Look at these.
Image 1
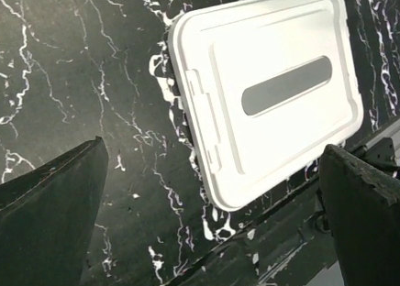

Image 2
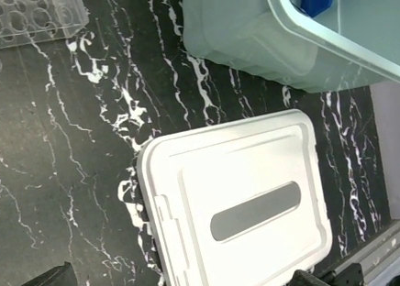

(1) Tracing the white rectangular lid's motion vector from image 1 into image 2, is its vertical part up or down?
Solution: down
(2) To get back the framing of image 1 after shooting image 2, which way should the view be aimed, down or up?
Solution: down
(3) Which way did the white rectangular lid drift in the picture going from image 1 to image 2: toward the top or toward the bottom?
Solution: toward the bottom
